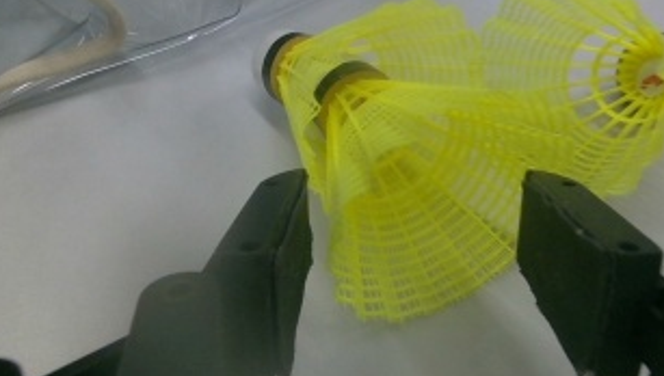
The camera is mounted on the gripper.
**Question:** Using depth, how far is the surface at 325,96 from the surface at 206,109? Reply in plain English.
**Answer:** Looks like 6.7 centimeters.

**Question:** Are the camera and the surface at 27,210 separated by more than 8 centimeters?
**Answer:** Yep.

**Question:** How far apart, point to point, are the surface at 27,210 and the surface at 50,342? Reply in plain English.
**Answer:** Just about 5.2 centimeters.

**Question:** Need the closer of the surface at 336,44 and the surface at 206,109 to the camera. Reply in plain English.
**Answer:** the surface at 336,44

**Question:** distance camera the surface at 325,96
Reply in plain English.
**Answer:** Around 13.6 centimeters.

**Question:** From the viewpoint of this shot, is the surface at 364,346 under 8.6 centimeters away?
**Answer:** Nope.

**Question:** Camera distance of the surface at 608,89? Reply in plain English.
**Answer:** 14.9 centimeters.

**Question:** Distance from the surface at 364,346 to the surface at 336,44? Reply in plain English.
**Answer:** ~8.4 centimeters

